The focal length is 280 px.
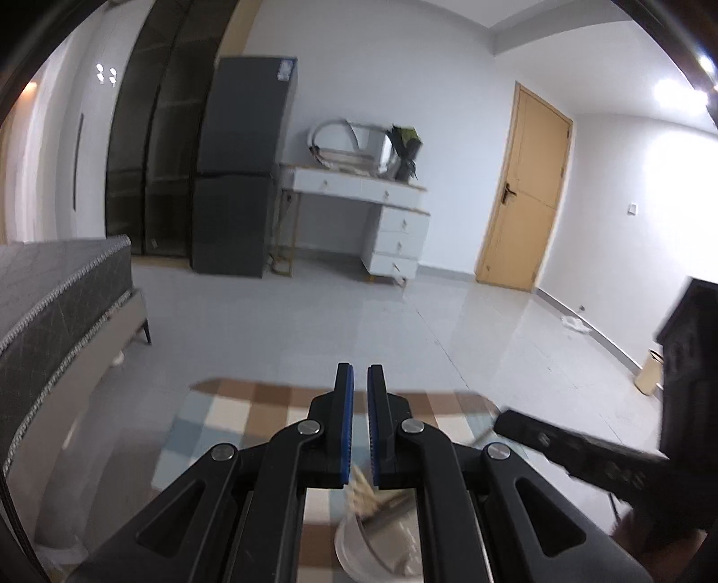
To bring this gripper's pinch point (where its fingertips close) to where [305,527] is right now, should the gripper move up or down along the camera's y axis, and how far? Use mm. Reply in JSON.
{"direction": "down", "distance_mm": 224}

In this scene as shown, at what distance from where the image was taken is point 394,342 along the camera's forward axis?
1331 millimetres

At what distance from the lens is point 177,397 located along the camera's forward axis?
0.733 m

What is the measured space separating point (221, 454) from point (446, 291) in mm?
2229

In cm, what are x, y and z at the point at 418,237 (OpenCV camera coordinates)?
(41.0, -46.1, 180.0)

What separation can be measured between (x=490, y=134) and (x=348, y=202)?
145.0 cm

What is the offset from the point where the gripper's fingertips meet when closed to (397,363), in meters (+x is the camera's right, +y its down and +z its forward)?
(0.171, 0.214, 1.051)

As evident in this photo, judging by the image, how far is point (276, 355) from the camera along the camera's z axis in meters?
1.068

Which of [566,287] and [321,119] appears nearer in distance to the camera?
[321,119]

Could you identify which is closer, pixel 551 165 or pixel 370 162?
pixel 370 162

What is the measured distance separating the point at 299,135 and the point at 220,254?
104.5 centimetres

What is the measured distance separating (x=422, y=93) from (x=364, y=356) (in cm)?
203.2

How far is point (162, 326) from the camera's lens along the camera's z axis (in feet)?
3.369

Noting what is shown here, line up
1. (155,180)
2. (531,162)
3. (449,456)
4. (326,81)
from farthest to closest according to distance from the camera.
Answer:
1. (531,162)
2. (326,81)
3. (155,180)
4. (449,456)

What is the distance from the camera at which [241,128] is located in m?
1.215

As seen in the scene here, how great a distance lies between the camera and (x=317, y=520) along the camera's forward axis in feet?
0.835

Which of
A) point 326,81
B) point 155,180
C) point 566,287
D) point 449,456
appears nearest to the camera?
point 449,456

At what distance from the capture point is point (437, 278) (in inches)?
95.94

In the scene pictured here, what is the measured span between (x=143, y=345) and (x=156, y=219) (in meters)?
1.023

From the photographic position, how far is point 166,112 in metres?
1.096

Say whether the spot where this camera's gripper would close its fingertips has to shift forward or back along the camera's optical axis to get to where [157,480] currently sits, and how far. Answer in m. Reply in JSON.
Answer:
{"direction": "forward", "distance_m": 0.100}

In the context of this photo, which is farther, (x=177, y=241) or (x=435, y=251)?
(x=435, y=251)

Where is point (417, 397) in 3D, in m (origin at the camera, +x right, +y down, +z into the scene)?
(0.112, 0.172, 0.495)

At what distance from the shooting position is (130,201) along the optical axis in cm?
130.6

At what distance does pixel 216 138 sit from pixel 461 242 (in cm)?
215.6

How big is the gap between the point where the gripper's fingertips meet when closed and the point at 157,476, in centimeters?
33.6

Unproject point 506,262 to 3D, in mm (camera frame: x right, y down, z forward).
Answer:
(1546, -451, 2572)
